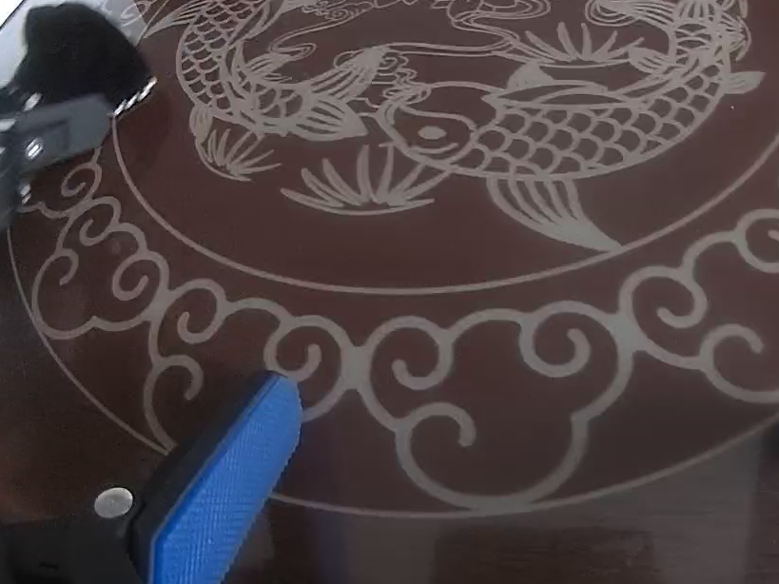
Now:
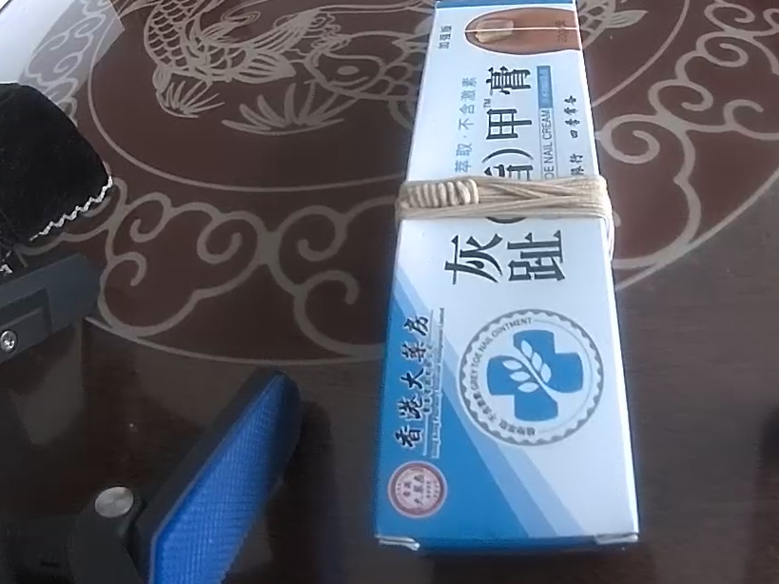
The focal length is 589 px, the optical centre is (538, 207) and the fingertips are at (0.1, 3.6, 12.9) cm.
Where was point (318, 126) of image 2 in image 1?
[402, 206]
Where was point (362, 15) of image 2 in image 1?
[441, 59]
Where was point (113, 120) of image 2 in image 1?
[145, 174]
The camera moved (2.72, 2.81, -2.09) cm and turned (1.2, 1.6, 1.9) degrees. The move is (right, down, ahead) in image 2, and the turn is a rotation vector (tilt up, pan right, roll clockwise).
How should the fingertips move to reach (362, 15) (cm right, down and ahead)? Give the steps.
Match in image 1: (441, 59)
Lens distortion: too large to triangulate
Depth ~ 19.8 cm
Right of the camera ~ -6.3 cm
Down from the camera ~ -6.9 cm
Offset = (right, down, depth) - fingertips = (-6.3, -6.9, 19.8) - (0.1, 3.6, 12.9) = (-6.4, -10.5, 6.9) cm
Between the fingers? no
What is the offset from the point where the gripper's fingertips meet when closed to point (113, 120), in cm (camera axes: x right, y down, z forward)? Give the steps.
Match in image 1: (145, 174)
Lens distortion: too large to triangulate
Depth ~ 17.1 cm
Right of the camera ~ -15.4 cm
Down from the camera ~ -3.2 cm
Offset = (right, down, depth) - fingertips = (-15.4, -3.2, 17.1) - (0.1, 3.6, 12.9) = (-15.5, -6.8, 4.2) cm
Between the fingers? no
